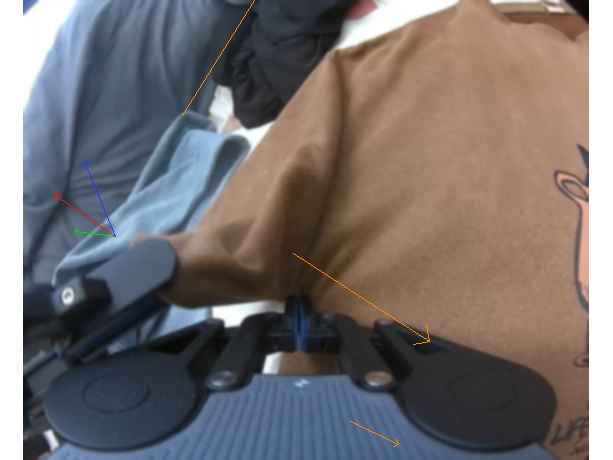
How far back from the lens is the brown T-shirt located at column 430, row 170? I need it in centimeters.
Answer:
12.9 cm.
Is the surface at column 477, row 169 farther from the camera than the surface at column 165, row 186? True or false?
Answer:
False.
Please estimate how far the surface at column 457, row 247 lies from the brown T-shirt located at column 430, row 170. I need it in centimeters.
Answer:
4.7 cm.
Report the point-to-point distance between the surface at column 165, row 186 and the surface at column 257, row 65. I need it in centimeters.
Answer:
20.8 cm.
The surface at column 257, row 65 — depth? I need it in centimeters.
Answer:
26.9 cm.
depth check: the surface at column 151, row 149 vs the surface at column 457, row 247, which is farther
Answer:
The surface at column 151, row 149.
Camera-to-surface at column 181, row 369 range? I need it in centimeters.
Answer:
5.6 cm.
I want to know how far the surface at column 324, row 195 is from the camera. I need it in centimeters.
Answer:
15.6 cm.
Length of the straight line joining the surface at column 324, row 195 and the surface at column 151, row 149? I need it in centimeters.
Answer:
37.1 cm.
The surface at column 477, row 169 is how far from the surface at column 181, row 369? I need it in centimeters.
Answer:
15.1 cm.
